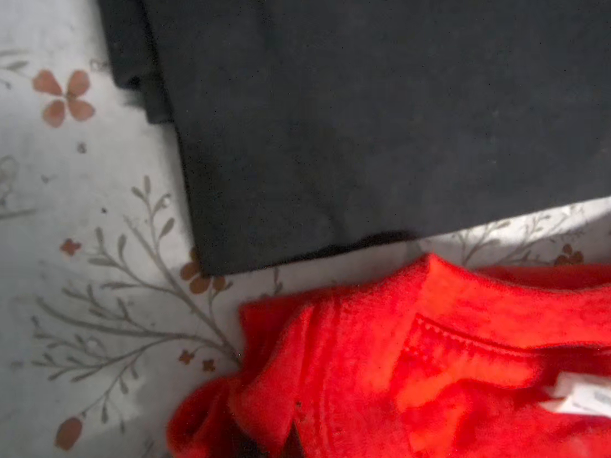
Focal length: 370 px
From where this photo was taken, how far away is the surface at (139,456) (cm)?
around 9.5 centimeters
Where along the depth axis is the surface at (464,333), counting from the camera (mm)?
around 115 millimeters
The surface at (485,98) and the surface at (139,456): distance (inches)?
around 4.9 inches
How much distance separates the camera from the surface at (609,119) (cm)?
around 11.6 centimeters
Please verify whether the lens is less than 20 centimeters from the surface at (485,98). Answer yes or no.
yes
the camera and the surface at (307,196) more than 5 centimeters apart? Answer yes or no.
yes
